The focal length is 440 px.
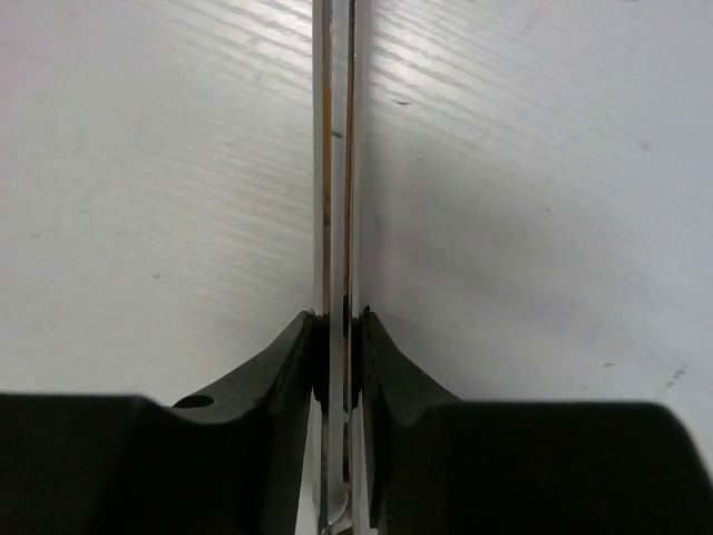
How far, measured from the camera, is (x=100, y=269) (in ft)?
0.492

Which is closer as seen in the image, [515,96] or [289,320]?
[515,96]

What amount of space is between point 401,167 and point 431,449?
10.8 cm

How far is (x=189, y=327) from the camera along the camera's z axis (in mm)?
155

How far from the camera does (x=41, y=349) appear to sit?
0.527 feet

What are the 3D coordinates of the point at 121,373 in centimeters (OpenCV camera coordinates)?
(-8.8, 3.7, 16.2)

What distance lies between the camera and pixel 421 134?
0.131m

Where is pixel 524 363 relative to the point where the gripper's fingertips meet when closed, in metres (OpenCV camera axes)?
(0.064, 0.015, 0.001)

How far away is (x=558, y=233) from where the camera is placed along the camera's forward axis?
13.7 centimetres

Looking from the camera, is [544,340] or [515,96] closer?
[515,96]

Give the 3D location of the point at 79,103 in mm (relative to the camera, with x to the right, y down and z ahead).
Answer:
(-86, -53, 134)

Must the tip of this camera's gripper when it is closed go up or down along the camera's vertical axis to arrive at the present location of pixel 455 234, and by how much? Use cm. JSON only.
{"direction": "up", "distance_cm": 2.9}

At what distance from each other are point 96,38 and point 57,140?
3.4 cm

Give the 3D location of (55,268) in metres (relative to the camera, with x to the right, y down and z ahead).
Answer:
(-0.105, -0.002, 0.151)

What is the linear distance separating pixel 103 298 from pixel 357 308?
9.0cm

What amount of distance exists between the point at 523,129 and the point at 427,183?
0.032 meters

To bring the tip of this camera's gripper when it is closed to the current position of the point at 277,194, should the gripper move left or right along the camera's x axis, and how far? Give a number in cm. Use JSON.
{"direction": "left", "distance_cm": 1.9}

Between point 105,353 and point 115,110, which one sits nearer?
point 115,110

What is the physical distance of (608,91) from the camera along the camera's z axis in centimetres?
12.5

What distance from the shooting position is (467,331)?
0.148 metres

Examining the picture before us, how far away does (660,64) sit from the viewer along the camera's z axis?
0.401 ft

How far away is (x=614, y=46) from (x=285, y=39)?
9.3 cm

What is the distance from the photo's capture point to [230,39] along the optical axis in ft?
0.416

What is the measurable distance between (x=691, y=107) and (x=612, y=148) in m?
0.024

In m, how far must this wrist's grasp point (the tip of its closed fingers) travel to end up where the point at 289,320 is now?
0.017
